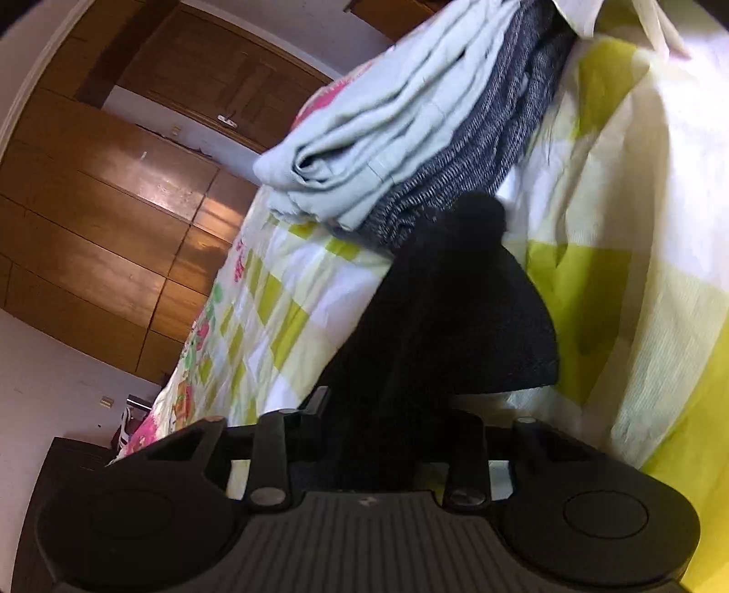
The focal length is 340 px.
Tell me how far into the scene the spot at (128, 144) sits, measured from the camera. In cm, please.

about 163.2 cm

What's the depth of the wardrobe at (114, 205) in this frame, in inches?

about 67.7 in

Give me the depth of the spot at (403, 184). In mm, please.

about 165 mm

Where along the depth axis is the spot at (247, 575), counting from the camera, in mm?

about 36 mm

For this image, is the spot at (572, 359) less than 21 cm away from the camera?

yes

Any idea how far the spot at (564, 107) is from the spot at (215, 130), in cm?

about 287.3 cm

